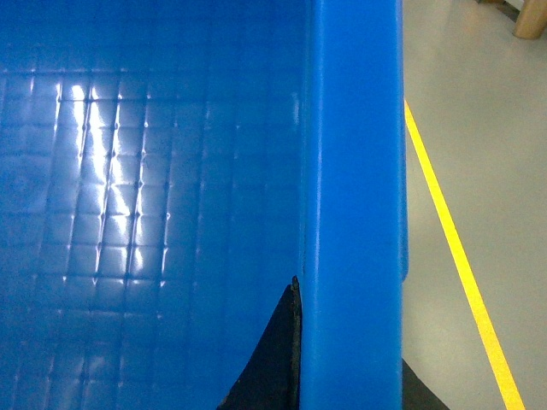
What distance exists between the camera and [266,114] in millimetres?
232

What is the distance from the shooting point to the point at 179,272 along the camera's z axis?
0.215 m

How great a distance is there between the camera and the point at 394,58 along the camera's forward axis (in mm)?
68

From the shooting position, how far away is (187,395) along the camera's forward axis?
0.201 metres

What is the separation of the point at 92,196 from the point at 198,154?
7.8 centimetres

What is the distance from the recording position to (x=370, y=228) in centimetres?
6.3

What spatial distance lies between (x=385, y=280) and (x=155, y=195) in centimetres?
19.6

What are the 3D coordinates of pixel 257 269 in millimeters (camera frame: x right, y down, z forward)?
(-14, 36, 211)

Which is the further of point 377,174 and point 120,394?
point 120,394

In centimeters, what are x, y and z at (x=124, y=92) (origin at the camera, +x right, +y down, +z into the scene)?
(-11.0, -8.4, 24.0)

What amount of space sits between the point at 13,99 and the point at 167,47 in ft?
0.387

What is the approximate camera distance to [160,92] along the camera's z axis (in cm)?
23.7

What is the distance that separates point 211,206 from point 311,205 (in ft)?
0.543

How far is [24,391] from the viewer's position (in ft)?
0.686

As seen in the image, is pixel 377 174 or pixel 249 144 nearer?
pixel 377 174

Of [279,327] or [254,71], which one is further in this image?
[254,71]

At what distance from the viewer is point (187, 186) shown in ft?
0.745

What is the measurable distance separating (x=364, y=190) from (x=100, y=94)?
242 mm

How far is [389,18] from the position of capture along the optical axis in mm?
70

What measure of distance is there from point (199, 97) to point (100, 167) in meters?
0.084

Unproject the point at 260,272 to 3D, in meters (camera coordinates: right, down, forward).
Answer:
(-0.012, 0.037, 0.210)
